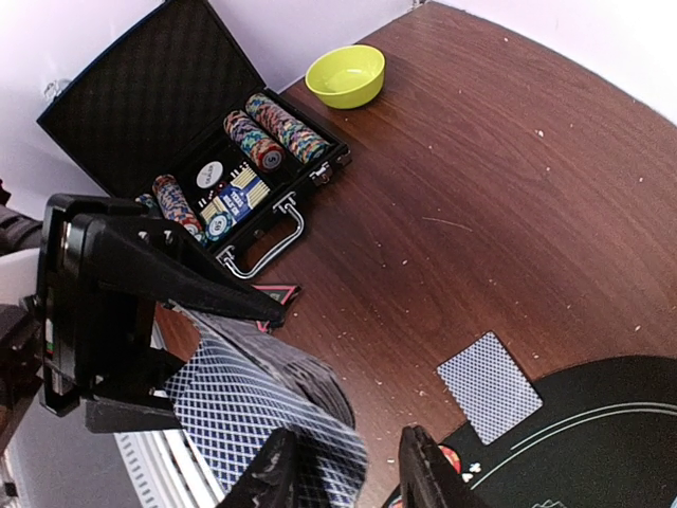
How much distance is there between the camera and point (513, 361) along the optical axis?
11.41 inches

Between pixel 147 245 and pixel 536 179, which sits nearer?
pixel 147 245

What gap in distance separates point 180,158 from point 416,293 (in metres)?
0.395

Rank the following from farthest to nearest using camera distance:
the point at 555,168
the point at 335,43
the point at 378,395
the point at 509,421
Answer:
the point at 335,43 > the point at 555,168 > the point at 378,395 > the point at 509,421

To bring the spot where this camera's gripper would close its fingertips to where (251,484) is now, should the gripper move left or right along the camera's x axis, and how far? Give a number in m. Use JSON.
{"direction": "left", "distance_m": 0.021}

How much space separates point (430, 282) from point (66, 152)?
0.517 metres

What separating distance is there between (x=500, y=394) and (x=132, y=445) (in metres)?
0.428

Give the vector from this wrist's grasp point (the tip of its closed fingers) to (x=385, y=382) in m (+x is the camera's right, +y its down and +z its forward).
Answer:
(0.037, 0.067, 0.225)

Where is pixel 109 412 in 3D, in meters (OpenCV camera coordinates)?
(-0.097, 0.067, 0.117)

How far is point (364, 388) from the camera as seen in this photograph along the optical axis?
1.050ft

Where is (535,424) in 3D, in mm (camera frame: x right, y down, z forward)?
(167, 151, 257)

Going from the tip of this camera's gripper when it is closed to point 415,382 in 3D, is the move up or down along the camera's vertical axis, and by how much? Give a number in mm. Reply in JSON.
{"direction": "down", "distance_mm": 65}

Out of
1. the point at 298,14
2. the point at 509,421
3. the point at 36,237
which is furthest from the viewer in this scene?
the point at 298,14

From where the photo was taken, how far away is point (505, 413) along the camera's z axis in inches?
10.60

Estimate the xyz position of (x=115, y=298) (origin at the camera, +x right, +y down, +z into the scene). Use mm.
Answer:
(-98, 21, 132)

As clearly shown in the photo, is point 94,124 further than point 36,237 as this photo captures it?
Yes

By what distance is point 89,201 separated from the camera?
0.121m

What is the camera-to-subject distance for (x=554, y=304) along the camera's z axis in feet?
0.977

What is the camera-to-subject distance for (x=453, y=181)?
0.386m

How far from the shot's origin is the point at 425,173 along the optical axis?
0.400 meters

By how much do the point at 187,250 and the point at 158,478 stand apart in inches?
14.00

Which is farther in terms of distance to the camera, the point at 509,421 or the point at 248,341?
the point at 509,421

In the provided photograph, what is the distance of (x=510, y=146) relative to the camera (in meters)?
0.382

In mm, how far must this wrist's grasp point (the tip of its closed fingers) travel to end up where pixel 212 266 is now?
96

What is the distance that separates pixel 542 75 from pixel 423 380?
436 millimetres

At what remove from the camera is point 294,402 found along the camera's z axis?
0.280 feet

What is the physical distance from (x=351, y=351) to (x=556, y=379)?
0.196m
